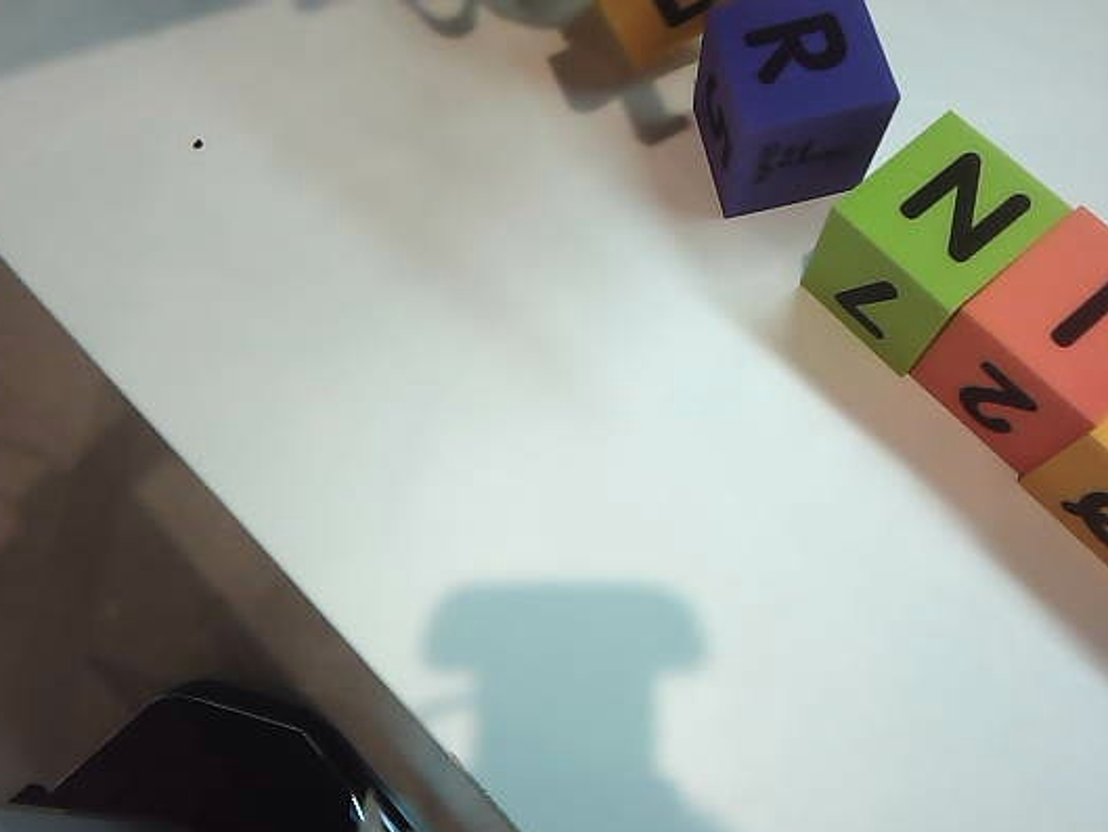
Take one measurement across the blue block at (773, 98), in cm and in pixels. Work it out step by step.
True span ≈ 6.9 cm
Edges: (696, 118), (889, 70)
Apparent span = √((889 - 696)² + (118 - 70)²) = 199 px
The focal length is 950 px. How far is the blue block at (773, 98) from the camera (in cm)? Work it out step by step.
Depth = focal length × true span / apparent span = 950 × 6.9 / 199 = 32.9 cm
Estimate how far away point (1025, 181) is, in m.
0.295
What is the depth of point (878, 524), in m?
0.322
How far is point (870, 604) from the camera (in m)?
0.315
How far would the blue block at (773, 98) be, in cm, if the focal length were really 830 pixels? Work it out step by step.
Depth = focal length × true span / apparent span = 830 × 6.9 / 199 = 28.8 cm
